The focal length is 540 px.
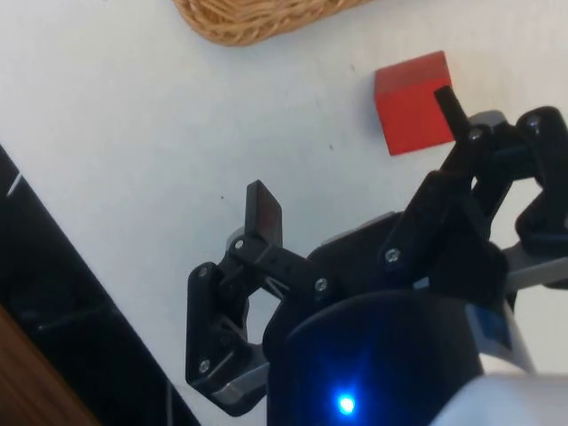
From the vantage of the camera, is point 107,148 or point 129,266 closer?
point 107,148

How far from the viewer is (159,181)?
491 mm

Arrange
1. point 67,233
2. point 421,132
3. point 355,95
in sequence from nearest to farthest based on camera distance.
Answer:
point 421,132
point 355,95
point 67,233

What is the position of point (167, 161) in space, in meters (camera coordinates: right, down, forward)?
(-0.105, -0.054, 0.477)

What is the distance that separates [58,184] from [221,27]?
26.2 centimetres

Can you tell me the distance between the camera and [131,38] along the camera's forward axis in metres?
0.415

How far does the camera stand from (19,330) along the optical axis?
728 millimetres

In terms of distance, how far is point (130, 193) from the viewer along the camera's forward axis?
1.657 feet

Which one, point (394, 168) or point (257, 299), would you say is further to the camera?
point (257, 299)

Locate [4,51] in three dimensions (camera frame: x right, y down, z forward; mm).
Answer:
(-227, -139, 440)

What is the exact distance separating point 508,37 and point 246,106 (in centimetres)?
19.6

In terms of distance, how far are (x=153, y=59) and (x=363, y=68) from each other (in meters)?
0.162

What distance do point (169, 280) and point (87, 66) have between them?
228 millimetres

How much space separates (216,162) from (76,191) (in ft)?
0.482

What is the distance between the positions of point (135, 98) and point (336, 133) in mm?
168

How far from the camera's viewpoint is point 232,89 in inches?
16.76

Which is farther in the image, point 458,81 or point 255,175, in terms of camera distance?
point 255,175

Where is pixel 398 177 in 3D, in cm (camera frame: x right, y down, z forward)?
(9.4, -3.7, 44.8)

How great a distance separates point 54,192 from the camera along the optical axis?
1.702ft

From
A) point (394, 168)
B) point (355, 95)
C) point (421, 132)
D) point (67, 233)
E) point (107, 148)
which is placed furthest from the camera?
point (67, 233)

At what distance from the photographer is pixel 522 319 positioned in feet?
1.693

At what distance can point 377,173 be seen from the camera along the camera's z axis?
450 millimetres

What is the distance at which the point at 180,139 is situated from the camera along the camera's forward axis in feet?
1.512
